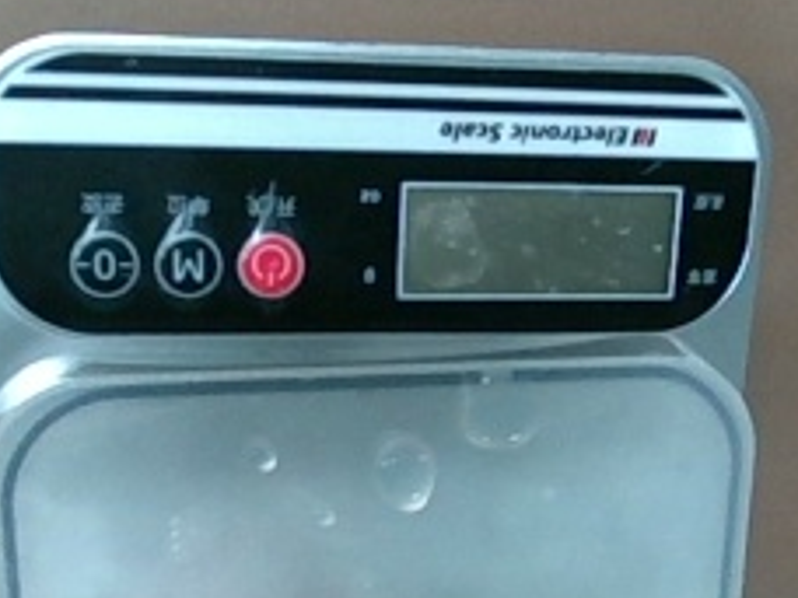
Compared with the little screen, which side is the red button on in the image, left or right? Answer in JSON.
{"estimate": "left"}
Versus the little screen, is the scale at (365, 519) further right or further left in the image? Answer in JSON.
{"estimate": "left"}
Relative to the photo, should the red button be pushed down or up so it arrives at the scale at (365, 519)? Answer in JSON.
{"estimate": "down"}
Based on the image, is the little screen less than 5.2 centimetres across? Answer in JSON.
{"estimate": true}
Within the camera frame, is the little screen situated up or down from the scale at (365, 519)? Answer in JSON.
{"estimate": "up"}
